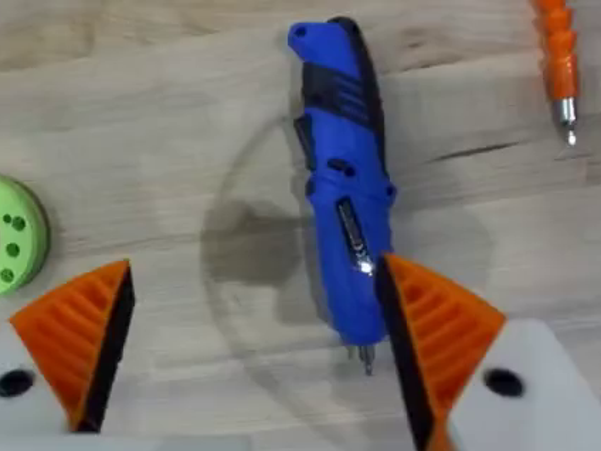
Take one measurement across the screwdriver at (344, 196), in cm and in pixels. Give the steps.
True size ≈ 5.5 cm
Edges: (309, 202), (395, 189)
Size in pixels = sqrt((395 - 309)^2 + (202 - 189)^2) = 87 px
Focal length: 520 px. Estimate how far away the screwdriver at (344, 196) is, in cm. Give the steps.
Distance = focal length * true size / size in pixels = 520 * 5.5 / 87 = 32.9 cm
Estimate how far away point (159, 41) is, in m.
0.35
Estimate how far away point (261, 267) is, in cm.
37.0
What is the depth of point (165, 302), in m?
0.38
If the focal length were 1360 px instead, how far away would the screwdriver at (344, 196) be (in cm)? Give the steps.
Distance = focal length * true size / size in pixels = 1360 * 5.5 / 87 = 86.0 cm
